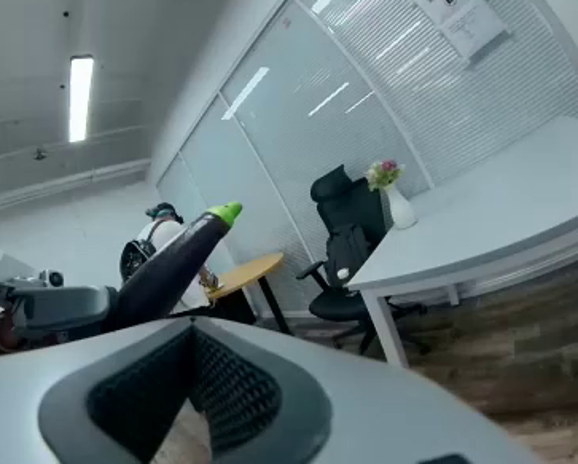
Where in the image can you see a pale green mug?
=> Not in view
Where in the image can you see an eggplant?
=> (x=180, y=252)
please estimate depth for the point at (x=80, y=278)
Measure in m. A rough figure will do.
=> 2.6
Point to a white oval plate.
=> Not in view
